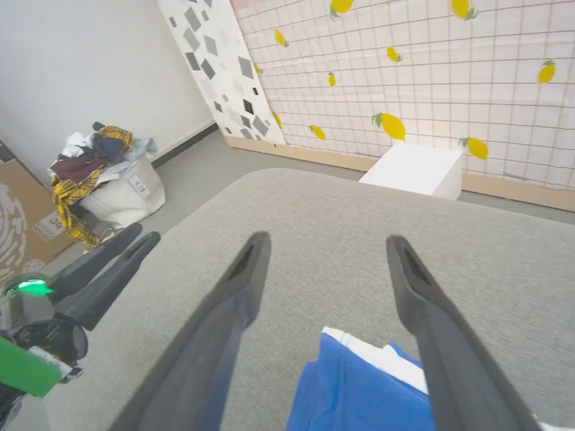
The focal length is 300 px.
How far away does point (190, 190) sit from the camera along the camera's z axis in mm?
1577

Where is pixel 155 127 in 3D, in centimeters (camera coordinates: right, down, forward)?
(-79.7, -54.0, 188.3)

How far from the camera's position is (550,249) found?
0.276 metres

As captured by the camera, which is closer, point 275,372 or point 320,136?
point 275,372

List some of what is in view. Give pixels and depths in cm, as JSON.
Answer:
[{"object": "garment", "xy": [353, 389], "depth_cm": 22.7}]

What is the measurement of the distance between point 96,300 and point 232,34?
1.179 m

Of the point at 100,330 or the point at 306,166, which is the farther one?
the point at 306,166

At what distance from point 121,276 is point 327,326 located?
0.190 metres

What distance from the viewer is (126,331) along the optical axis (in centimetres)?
41.3

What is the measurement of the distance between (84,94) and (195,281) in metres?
1.663

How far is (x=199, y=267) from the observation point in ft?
1.490

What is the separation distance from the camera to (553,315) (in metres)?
0.227

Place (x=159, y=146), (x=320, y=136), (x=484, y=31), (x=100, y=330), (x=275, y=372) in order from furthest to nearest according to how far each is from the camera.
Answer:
(x=159, y=146) > (x=320, y=136) > (x=484, y=31) > (x=100, y=330) > (x=275, y=372)

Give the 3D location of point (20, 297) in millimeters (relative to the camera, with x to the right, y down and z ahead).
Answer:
(-186, 58, 219)

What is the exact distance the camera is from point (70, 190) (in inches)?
50.43

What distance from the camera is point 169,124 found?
192.8cm

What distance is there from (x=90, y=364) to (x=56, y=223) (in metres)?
1.389

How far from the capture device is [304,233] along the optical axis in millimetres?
421
